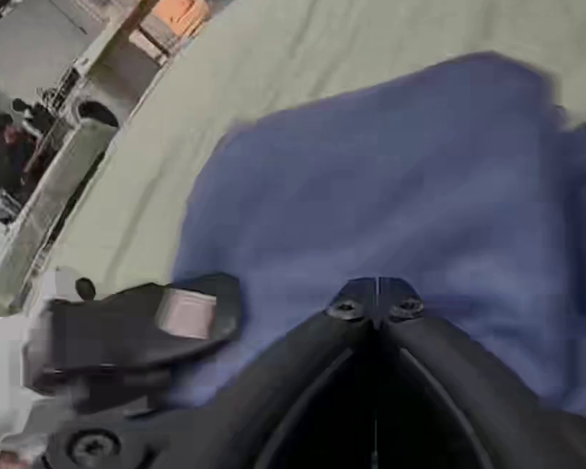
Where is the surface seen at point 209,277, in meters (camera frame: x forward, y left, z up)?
(0.185, 0.037, -0.020)

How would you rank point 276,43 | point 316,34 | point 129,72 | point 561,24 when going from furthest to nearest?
point 129,72 > point 276,43 > point 316,34 > point 561,24

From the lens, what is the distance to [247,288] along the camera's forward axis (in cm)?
17.4

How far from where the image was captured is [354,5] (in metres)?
0.374

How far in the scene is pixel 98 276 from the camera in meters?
0.532

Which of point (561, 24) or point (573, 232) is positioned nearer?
point (573, 232)

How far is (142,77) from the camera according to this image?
279.6 cm

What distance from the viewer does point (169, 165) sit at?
0.541 m

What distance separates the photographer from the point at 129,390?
164 mm

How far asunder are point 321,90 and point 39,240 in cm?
187.8

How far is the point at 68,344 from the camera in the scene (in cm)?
16.8

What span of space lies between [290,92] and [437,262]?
28.3cm

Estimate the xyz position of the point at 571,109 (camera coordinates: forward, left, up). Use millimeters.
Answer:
(139, -118, 47)

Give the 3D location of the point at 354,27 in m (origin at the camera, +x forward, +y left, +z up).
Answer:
(0.344, -0.054, 0.192)

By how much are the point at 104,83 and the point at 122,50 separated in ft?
1.082

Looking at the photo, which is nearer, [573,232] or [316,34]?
[573,232]

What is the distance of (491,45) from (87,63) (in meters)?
2.952

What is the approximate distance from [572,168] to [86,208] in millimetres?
1011

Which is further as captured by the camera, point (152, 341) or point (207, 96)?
point (207, 96)

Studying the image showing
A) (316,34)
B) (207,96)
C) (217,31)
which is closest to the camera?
(316,34)

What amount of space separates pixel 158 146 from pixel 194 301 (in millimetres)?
561

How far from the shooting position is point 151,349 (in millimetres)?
164

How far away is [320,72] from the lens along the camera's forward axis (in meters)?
0.346
